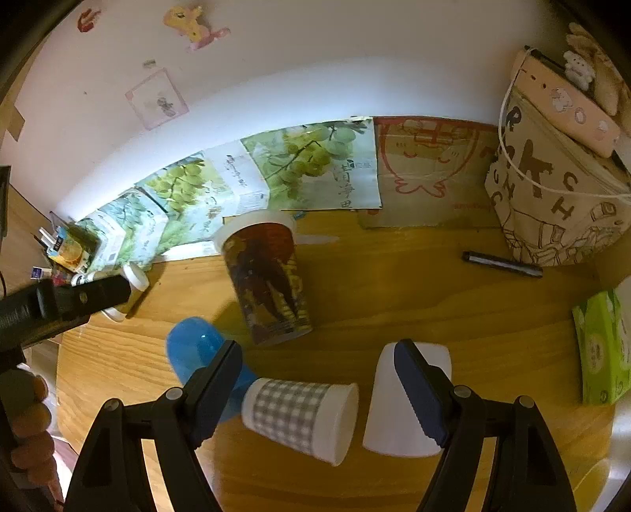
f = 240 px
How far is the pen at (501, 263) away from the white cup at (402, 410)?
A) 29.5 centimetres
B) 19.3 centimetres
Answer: B)
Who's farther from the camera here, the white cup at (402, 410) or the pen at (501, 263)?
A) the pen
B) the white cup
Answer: A)
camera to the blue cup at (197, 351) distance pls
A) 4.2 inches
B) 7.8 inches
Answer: B)
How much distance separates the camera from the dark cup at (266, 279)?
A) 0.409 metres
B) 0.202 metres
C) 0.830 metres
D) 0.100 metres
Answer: B)
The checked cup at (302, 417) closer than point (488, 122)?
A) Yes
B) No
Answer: A)
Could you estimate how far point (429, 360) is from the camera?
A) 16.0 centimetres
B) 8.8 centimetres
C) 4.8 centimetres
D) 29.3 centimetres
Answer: A)
